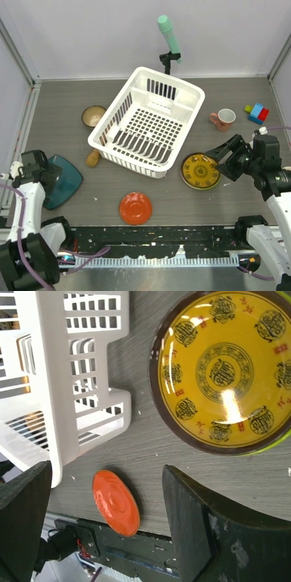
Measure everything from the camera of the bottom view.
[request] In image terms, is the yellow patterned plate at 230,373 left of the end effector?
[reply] no
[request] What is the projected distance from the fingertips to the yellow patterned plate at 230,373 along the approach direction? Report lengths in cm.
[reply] 11.1
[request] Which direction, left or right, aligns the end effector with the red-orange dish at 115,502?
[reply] right
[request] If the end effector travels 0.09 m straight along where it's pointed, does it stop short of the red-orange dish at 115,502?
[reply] yes
